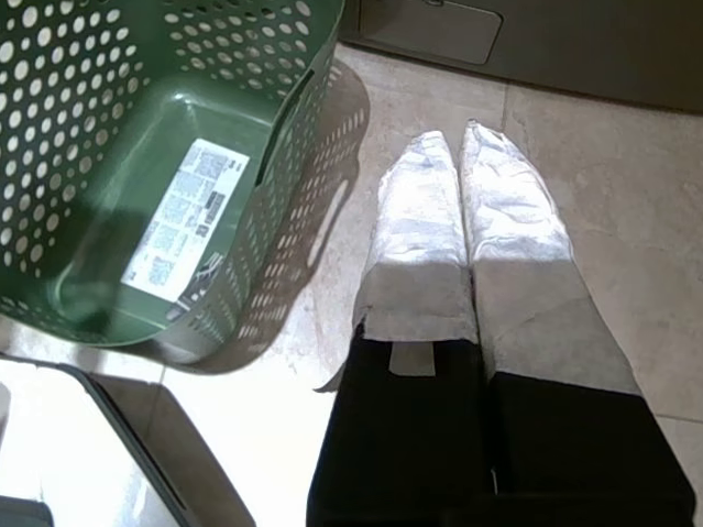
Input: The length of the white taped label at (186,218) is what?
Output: 191 mm
